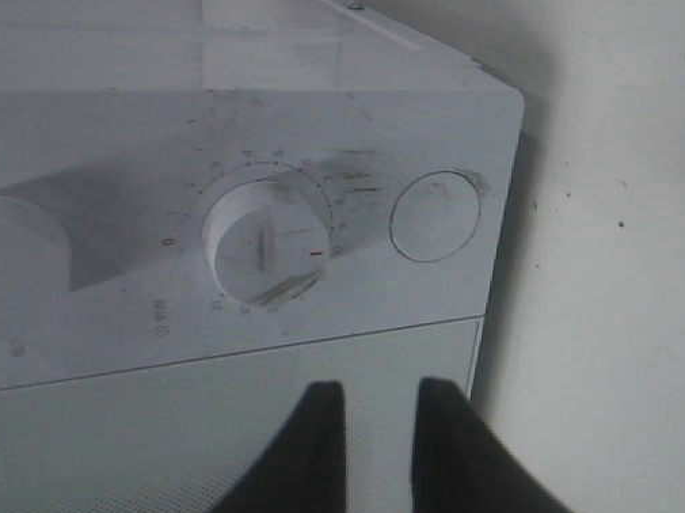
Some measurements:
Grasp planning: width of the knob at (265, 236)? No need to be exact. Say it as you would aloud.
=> four centimetres
